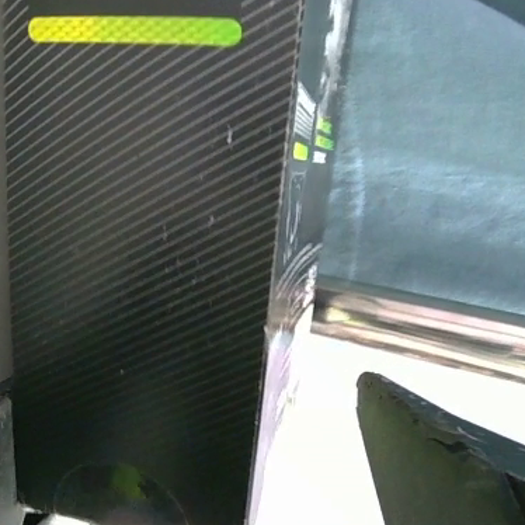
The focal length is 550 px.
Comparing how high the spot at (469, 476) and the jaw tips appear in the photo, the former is lower.
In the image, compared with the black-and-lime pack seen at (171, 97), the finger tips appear lower.
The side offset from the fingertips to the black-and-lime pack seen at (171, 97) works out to 0.5 cm to the left.
